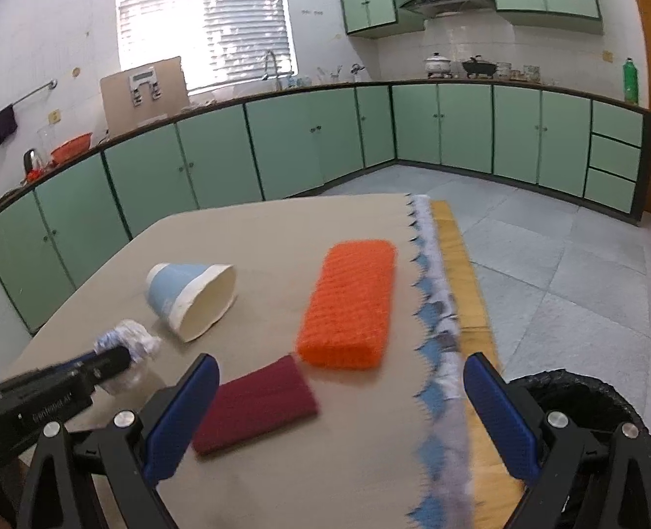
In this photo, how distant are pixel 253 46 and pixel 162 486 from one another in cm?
261.1

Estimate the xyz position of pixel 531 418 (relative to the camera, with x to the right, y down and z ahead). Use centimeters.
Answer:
(5.7, 4.3, 6.1)

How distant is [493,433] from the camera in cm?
7.5

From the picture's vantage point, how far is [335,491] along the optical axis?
0.121m

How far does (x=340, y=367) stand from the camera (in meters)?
0.192

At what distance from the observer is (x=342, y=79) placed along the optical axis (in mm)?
2457

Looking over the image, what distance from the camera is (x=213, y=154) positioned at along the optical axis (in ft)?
5.132

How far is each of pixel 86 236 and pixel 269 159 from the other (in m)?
1.196

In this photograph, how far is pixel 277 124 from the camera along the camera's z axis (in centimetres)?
174.2

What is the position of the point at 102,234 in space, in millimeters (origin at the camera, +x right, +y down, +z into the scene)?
(-1193, -167, 1274)

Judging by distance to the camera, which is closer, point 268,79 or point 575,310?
point 575,310

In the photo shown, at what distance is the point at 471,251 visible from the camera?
1.185 metres

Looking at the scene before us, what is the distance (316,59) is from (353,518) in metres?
2.900

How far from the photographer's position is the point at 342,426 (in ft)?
0.508

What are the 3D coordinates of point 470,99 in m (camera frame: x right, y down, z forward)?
(1.022, -1.197, 1.742)

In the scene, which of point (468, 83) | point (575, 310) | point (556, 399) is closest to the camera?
point (556, 399)

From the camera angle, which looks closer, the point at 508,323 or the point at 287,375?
the point at 287,375

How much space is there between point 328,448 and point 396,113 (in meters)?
2.655

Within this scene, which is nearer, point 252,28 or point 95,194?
point 95,194

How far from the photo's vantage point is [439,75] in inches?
79.55

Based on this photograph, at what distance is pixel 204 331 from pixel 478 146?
2249 mm

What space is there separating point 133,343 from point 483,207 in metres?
1.777

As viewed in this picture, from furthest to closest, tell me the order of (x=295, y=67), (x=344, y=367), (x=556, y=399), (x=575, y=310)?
1. (x=295, y=67)
2. (x=575, y=310)
3. (x=556, y=399)
4. (x=344, y=367)
